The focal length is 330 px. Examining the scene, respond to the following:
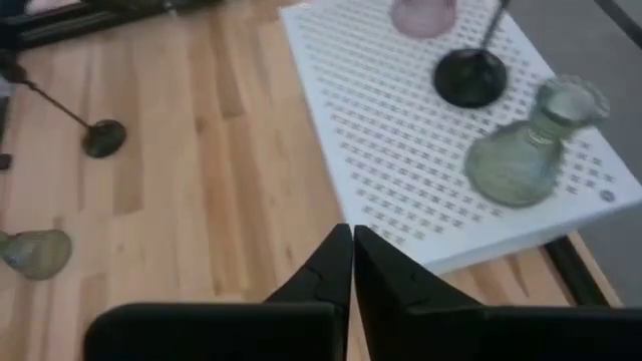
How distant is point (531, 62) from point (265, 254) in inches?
14.30

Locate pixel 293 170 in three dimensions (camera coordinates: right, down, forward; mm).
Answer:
(-41, -17, 468)

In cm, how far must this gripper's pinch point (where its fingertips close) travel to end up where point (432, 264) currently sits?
16.7

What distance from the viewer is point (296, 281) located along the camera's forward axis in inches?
2.65

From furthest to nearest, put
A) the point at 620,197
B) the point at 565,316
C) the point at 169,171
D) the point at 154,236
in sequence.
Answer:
the point at 169,171
the point at 154,236
the point at 620,197
the point at 565,316

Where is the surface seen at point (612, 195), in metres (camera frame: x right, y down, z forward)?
(0.229, 0.009, 0.255)

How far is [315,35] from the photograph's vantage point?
0.358 meters

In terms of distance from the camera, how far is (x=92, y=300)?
418 millimetres

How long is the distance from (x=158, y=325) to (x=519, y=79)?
36.1 centimetres

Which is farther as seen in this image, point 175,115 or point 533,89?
point 175,115

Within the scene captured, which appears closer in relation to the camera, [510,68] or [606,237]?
[510,68]

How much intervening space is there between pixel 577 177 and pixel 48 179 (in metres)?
0.676

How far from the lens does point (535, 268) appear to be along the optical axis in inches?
15.13

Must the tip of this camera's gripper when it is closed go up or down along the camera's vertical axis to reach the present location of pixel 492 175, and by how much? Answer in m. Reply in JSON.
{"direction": "up", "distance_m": 0.024}

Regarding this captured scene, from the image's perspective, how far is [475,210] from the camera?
26.2 centimetres

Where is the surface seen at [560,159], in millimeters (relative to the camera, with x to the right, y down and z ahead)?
(173, -17, 235)

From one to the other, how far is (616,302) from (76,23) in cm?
95.0

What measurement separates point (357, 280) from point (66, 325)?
0.484 metres

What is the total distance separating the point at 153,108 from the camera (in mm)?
542

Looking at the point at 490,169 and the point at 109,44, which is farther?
the point at 109,44

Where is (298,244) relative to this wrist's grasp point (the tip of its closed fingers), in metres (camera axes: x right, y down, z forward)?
(-0.041, 0.061, 0.314)

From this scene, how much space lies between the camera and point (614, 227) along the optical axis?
4.058 ft

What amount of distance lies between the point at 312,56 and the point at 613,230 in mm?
1464

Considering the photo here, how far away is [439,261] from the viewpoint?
250mm

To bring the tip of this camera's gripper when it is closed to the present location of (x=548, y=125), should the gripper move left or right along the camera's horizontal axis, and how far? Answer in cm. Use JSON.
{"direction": "right", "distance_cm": 13.4}

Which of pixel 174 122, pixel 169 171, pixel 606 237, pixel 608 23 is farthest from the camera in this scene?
pixel 608 23

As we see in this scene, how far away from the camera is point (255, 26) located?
0.601 m
